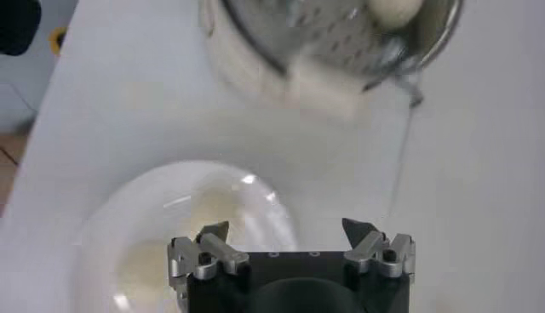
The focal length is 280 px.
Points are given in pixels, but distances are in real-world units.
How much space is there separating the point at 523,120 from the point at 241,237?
0.455m

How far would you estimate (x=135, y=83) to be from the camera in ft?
1.286

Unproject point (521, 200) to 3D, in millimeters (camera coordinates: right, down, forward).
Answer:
(332, 52, 373)

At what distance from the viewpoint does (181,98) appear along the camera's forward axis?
16.33 inches

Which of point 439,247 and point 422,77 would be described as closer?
point 439,247

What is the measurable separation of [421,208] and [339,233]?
155 mm

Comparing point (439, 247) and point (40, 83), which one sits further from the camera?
point (40, 83)

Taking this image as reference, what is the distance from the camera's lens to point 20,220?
0.342 metres

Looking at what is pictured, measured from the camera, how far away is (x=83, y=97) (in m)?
0.369

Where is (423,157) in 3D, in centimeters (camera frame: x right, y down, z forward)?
(28.2, -0.8, 52.8)

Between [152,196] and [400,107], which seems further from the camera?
[400,107]

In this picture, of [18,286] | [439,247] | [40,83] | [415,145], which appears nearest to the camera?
[18,286]

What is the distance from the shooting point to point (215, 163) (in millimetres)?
402

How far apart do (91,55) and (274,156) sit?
0.296m

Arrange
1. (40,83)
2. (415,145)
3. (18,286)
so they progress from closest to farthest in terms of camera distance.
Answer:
(18,286) < (415,145) < (40,83)

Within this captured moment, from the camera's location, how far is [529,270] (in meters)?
0.347

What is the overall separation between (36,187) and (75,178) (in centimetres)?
4.3

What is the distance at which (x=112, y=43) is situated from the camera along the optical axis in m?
0.382

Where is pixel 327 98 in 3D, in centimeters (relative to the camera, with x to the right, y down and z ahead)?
(5.2, -6.3, 27.7)

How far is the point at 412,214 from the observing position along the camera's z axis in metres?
0.516

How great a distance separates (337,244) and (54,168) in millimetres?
450

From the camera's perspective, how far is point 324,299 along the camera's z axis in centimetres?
12.7

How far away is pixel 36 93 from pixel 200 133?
666 mm
